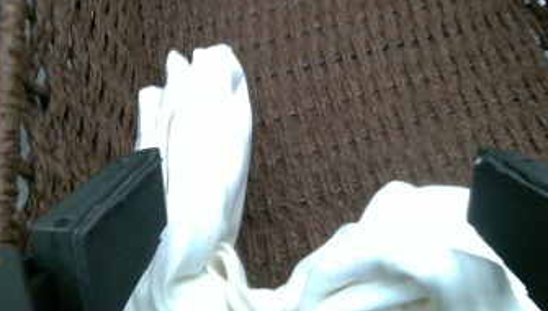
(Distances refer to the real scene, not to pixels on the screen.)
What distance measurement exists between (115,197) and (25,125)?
0.046m

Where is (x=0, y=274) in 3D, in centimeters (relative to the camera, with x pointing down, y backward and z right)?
(1.8, -5.6, -4.2)

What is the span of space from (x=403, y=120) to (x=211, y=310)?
0.489 feet

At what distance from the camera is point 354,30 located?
23.3 centimetres

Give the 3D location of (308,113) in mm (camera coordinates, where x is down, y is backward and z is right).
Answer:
(-25, -214, 21)

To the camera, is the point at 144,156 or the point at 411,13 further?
the point at 411,13

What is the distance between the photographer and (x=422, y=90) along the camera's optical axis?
0.216 m

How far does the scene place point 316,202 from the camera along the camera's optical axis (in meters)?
0.196

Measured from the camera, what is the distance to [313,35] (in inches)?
9.16

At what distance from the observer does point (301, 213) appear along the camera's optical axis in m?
0.194

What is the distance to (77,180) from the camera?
0.379 ft

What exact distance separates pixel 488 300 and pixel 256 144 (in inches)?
5.47

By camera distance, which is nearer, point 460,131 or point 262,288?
point 262,288

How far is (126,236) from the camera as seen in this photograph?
7.5 centimetres

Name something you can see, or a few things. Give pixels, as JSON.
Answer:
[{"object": "crumpled white cloth", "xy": [211, 159]}]

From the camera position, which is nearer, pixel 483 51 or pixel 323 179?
pixel 323 179

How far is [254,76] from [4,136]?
0.502 feet

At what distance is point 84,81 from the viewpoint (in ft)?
0.441
